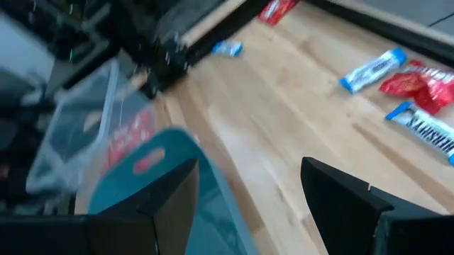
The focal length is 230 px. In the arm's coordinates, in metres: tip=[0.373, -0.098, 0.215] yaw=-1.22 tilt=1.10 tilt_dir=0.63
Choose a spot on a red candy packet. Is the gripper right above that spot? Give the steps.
Red candy packet: pixel (423, 83)
Where the gripper would land: (335, 249)
Gap right in the picture ≈ 0.157 m
Gap up in the picture ≈ 0.170 m
Picture right, in the arm's axes = (cos(yaw), sin(yaw)) = (cos(-1.22), sin(-1.22)) = (0.344, -0.939)
Picture up, in the arm's axes = (-sin(yaw), cos(yaw)) = (0.939, 0.344)
Move = gap right × picture right + gap up × picture up = 0.157 × (0.344, -0.939) + 0.170 × (0.939, 0.344) = (0.214, -0.089) m
New position = tip + move = (0.373, -0.098) + (0.214, -0.089) = (0.587, -0.187) m
Distance to move = √(0.214² + (-0.089)²) = 0.232 m
Lined up (within 0.02 m)? 0.232 ≥ 0.02, so no
